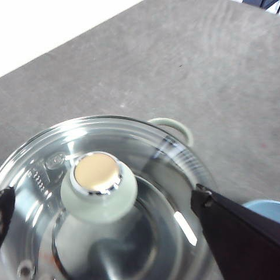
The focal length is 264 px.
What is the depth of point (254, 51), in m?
0.644
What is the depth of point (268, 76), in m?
0.584
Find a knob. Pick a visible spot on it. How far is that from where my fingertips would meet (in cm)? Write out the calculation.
Where the fingertips would meet: pixel (104, 193), depth ≈ 13.3 cm
Knob: pixel (98, 185), depth ≈ 22.3 cm
Ahead = object depth − fingertip depth = 22.3 − 13.3 = 9.0 cm
Right of the fingertips ≈ -0.5 cm
Down from the fingertips ≈ 1.2 cm
Total distance = √(ahead² + right² + down²) = √(9.0² + (-0.5)² + 1.2²) = 9.1 cm
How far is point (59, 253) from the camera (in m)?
0.349
